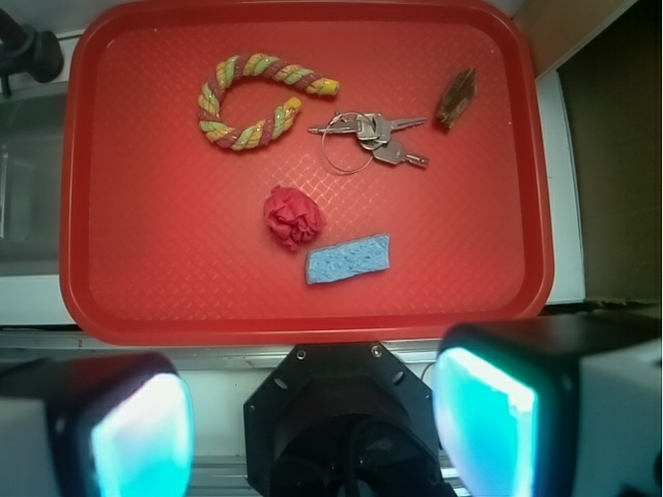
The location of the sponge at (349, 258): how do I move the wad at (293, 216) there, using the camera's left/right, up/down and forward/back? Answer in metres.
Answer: right: 0.042 metres; down: 0.030 metres; forward: 0.018 metres
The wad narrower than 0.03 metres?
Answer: no
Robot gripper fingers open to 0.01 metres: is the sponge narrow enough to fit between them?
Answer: no
